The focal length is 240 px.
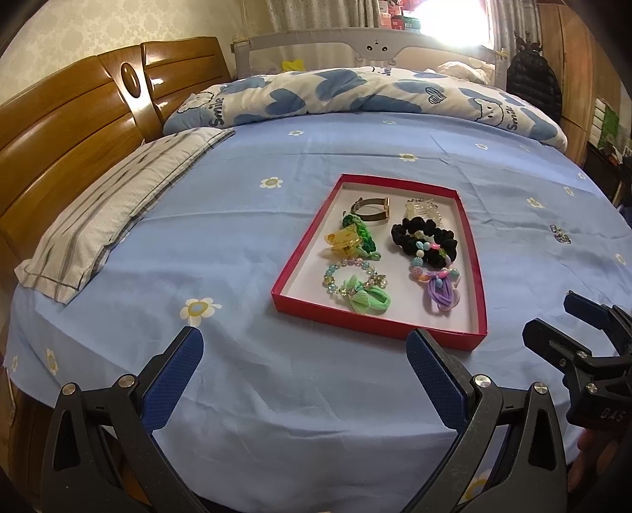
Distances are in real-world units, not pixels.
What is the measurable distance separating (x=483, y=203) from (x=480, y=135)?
21.02 inches

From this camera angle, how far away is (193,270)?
1.005ft

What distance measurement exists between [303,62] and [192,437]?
1.846 meters

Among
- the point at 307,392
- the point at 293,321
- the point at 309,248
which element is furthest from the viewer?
the point at 309,248

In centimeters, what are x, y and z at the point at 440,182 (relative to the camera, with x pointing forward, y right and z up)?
(41.2, 26.8, 15.3)

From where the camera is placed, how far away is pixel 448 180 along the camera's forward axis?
417mm

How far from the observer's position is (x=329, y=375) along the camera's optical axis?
0.191 m

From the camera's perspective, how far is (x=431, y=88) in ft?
2.301

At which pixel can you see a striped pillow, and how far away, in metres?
(115, 208), 0.398 metres

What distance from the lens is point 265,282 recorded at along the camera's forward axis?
280 millimetres

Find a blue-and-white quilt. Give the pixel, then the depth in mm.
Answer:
(355, 94), 749 mm

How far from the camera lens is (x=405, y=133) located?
2.034ft

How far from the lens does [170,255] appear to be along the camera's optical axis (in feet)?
1.109

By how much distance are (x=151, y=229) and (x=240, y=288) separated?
269mm

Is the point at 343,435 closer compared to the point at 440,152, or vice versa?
the point at 343,435

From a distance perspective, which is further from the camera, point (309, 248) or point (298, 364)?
point (309, 248)

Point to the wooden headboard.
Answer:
[59, 130]

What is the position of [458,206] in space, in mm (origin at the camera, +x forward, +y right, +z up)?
(329, 246, 87)

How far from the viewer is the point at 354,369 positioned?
0.192 meters

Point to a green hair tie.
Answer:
(369,299)

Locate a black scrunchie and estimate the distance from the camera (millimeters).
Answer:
(425, 236), 288 millimeters

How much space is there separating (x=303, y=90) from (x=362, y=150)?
0.460m

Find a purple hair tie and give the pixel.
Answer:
(441,294)
